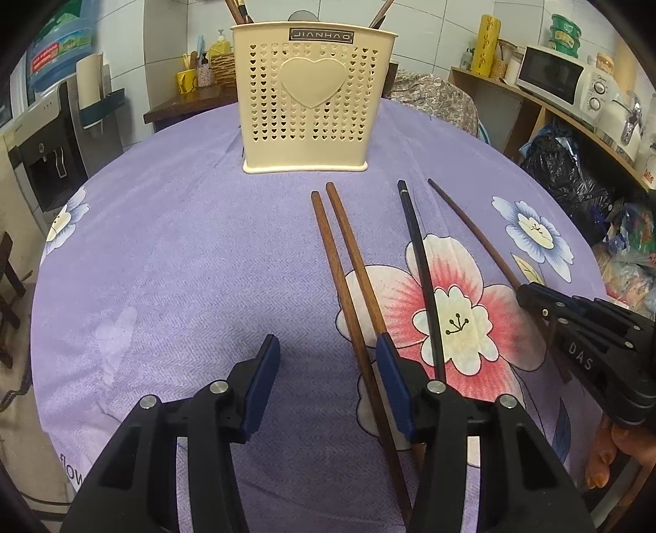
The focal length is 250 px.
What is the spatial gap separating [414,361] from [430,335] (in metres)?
0.056

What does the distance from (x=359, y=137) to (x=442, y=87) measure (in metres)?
0.693

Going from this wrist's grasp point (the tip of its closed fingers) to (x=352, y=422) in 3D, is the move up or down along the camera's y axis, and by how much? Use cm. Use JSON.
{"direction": "down", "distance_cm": 3.6}

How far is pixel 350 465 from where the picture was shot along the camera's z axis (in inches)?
3.60

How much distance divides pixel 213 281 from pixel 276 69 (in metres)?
0.178

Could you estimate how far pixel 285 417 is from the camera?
0.104m

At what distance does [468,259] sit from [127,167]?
423 mm

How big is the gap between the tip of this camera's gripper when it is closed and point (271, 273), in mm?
57

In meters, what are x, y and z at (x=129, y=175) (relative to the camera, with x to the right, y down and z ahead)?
(-0.257, -0.129, 0.230)

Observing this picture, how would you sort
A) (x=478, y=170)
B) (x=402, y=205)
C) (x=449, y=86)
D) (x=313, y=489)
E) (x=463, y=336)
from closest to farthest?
(x=313, y=489) → (x=463, y=336) → (x=402, y=205) → (x=478, y=170) → (x=449, y=86)

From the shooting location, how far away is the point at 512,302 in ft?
0.521

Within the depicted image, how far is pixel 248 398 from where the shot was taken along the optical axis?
7.0cm

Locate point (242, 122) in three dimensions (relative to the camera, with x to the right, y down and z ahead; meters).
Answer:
(-0.079, -0.141, 0.192)

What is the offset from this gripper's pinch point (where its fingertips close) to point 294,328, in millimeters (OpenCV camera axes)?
(-18, -6, 4)

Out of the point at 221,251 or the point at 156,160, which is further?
the point at 156,160

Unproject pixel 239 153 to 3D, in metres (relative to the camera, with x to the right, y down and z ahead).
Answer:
(-0.105, -0.144, 0.261)

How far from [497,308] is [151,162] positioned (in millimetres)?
413

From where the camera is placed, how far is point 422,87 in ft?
2.008

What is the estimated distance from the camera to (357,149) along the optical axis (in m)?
0.234

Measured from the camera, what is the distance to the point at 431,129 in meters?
0.399

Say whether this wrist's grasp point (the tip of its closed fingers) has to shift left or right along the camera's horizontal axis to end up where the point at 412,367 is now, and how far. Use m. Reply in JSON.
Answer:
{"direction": "right", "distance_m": 0.032}

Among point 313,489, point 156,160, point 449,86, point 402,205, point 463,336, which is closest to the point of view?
point 313,489

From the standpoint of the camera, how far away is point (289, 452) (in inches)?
3.68

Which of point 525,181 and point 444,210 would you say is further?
point 525,181

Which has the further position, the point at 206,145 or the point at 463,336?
the point at 206,145

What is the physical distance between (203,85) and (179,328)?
3.596ft

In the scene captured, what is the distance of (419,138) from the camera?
353mm
